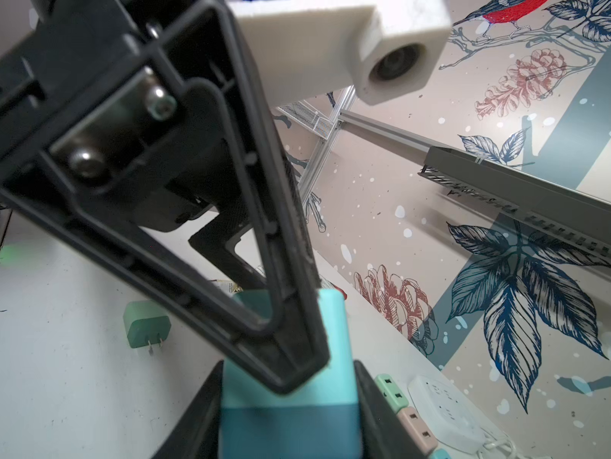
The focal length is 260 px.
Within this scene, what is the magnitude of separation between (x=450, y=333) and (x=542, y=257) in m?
0.240

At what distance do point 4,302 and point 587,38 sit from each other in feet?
3.388

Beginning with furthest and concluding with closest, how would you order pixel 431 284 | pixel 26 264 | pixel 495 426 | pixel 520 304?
pixel 431 284, pixel 520 304, pixel 495 426, pixel 26 264

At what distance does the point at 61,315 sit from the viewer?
26.7cm

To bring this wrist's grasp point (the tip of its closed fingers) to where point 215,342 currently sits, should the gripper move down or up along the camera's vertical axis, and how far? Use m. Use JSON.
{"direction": "up", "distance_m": 0.025}

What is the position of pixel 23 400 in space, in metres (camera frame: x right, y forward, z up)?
(-0.231, 0.197, -0.131)

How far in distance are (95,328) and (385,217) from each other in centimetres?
70.6

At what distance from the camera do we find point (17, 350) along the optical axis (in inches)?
8.75

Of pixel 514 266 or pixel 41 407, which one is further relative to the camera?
pixel 514 266

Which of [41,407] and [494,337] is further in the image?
[494,337]

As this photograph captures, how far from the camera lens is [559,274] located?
21.20 inches

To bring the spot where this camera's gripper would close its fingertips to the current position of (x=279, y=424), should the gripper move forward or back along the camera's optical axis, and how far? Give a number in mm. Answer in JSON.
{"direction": "back", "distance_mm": 23}

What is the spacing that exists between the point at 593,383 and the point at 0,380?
2.714 ft

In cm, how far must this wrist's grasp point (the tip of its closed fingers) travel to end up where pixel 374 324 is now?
58.4

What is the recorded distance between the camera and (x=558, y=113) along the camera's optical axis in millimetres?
568

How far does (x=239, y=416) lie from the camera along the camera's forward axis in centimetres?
7.2

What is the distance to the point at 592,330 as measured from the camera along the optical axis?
0.501 meters

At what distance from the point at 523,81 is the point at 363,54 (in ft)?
2.449

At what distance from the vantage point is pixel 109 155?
0.189ft

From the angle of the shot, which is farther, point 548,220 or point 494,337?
point 494,337

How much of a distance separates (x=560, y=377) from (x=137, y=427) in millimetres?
699

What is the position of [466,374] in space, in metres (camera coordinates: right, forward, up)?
(0.360, 0.606, -0.304)

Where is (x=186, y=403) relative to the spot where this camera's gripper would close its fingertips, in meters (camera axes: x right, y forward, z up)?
(-0.117, 0.167, -0.120)

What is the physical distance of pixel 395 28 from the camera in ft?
0.286

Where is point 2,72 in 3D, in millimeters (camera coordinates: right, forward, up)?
(-72, 56, 35)

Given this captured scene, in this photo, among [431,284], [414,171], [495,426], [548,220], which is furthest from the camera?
[414,171]

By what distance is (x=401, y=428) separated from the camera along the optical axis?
0.066 m
